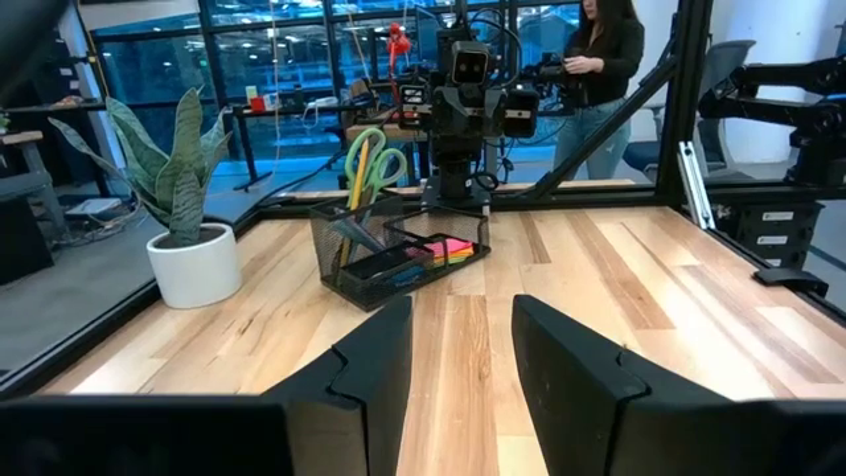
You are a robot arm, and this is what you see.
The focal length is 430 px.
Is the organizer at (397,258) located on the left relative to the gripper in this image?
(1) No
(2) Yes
(2) Yes
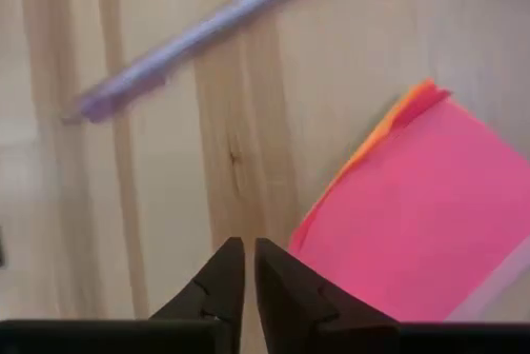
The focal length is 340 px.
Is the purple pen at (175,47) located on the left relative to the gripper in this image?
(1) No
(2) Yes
(2) Yes
